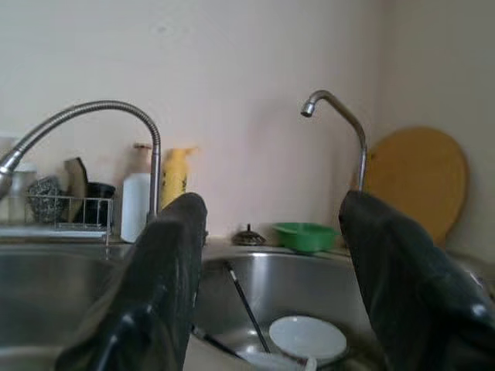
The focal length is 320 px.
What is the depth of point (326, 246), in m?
0.656
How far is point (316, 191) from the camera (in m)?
0.787
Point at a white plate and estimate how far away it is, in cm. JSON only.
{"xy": [307, 338], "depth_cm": 54.7}
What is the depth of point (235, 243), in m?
0.674
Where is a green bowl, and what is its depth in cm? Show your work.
Position in the image: (303, 234)
Opposite edges: (278, 238), (336, 238)
Apparent size = 336 - 278 = 58 px
Actual size ≈ 12.3 cm
Distance = focal length * actual size / apparent size = 320 * 12.3 / 58 = 67.9 cm
